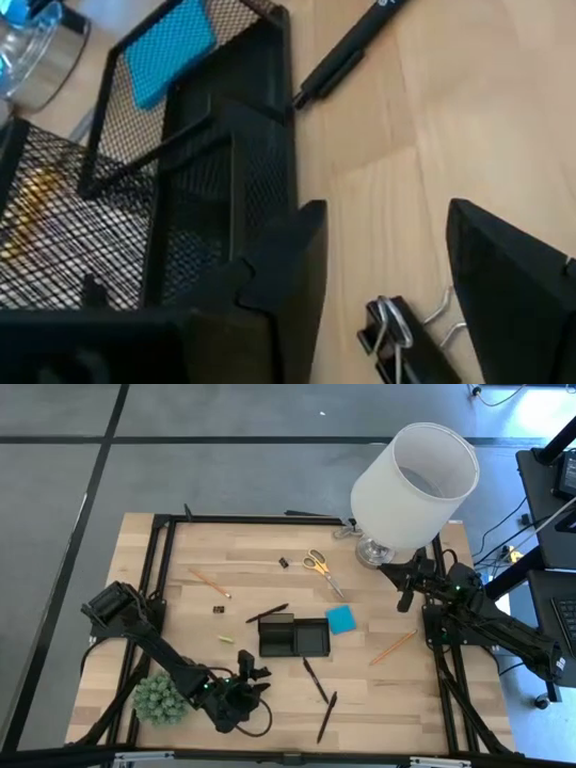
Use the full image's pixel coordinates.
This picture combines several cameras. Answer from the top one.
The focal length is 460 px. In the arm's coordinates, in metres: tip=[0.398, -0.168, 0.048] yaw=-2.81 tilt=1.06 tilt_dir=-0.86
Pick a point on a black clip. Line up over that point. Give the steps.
Black clip: pixel (404, 339)
Where the gripper would land: (461, 284)
Error right in the picture ≈ -0.020 m
Error up in the picture ≈ -0.015 m
Picture right, in the arm's axes = (cos(yaw), sin(yaw)) = (cos(-2.81), sin(-2.81)) = (-0.946, -0.326)
Picture up, in the arm's axes = (-sin(yaw), cos(yaw)) = (0.326, -0.946)
Move = error right × picture right + error up × picture up = -0.020 × (-0.946, -0.326) + (-0.015) × (0.326, -0.946) = (0.014, 0.021) m
New position = tip + move = (0.398, -0.168) + (0.014, 0.021) = (0.412, -0.147) m
Distance to move = √(0.014² + 0.021²) = 0.025 m
Lined up to begin with (within 0.02 m)? 0.025 ≥ 0.02, so no
